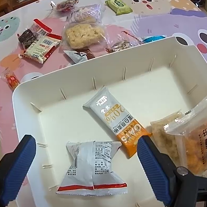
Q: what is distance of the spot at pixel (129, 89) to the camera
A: 30.6 centimetres
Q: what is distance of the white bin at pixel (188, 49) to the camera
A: 25.7 centimetres
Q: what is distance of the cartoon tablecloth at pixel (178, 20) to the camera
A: 38.4 centimetres
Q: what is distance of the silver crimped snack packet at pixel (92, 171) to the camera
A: 19.6 centimetres
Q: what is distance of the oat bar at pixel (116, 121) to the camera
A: 26.7 centimetres
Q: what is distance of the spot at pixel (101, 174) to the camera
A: 19.7 centimetres
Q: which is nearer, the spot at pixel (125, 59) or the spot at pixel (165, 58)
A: the spot at pixel (125, 59)
